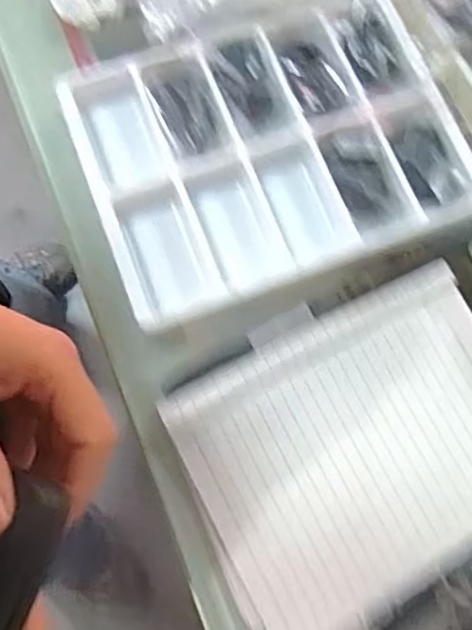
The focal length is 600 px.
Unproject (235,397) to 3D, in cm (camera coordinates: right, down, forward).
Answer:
(0.0, 4.7, 35.0)

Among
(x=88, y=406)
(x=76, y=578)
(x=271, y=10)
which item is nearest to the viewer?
(x=88, y=406)

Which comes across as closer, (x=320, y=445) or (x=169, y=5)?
(x=320, y=445)

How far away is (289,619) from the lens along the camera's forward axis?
1.100ft

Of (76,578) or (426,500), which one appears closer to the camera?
(426,500)

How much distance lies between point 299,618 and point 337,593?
0.079 ft

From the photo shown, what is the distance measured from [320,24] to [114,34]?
0.14 m

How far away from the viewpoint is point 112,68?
1.243 feet

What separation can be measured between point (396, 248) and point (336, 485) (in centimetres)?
14.6

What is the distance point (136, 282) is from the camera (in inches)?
13.77

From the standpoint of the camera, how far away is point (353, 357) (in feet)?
1.18

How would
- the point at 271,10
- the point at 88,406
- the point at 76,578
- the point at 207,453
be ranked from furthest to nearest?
the point at 76,578, the point at 271,10, the point at 207,453, the point at 88,406

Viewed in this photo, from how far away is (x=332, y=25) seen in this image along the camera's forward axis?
0.38m

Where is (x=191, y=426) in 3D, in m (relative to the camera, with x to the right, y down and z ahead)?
(-0.025, 0.063, 0.348)

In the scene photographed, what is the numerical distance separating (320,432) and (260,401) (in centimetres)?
4.1

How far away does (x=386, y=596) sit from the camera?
13.34 inches

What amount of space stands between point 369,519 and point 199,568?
0.10 m

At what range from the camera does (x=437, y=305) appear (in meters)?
0.36

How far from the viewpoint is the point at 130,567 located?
109.6cm

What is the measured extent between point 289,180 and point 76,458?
8.87 inches

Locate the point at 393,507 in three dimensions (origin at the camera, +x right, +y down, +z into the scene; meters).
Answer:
(0.091, 0.110, 0.353)

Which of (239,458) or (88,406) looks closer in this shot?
(88,406)

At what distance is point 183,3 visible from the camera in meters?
0.39
